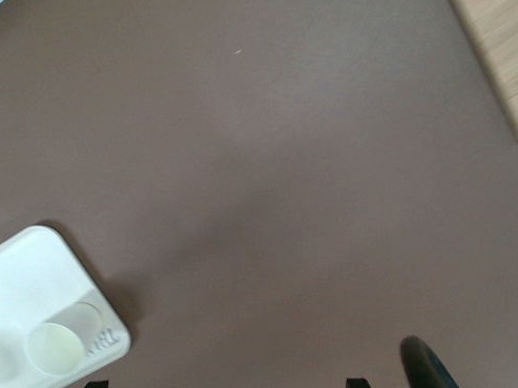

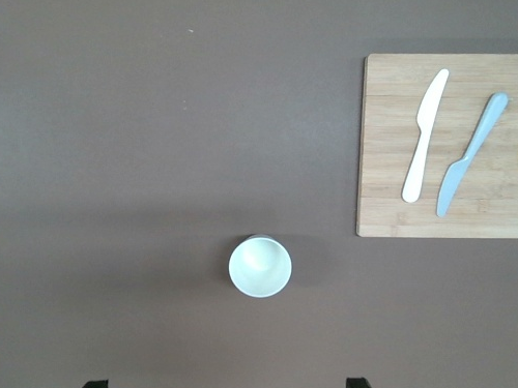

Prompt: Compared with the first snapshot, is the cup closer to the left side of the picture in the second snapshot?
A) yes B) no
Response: B)

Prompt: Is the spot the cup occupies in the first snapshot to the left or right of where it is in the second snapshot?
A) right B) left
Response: B)

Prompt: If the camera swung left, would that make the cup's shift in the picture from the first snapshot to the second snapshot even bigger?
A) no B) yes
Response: B)

